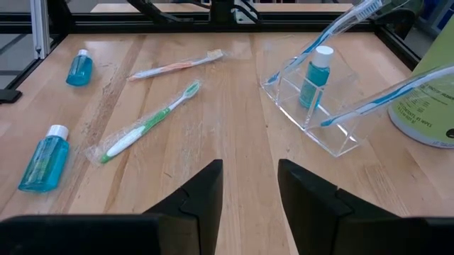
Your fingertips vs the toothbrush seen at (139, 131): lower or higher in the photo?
lower
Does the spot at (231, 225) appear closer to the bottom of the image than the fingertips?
yes
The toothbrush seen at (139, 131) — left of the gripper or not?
yes
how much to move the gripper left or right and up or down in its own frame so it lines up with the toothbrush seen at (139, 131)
left by 13.5 centimeters, down by 6.0 centimeters
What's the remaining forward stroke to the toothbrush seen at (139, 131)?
20.1 centimeters
